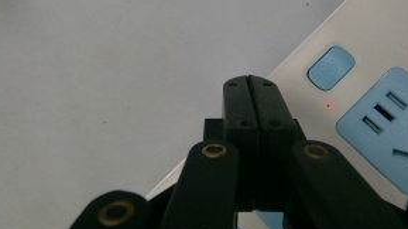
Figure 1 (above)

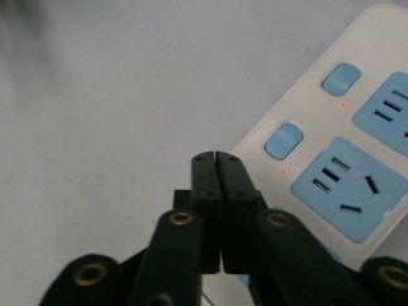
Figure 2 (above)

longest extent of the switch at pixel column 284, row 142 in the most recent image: 0.7 inches
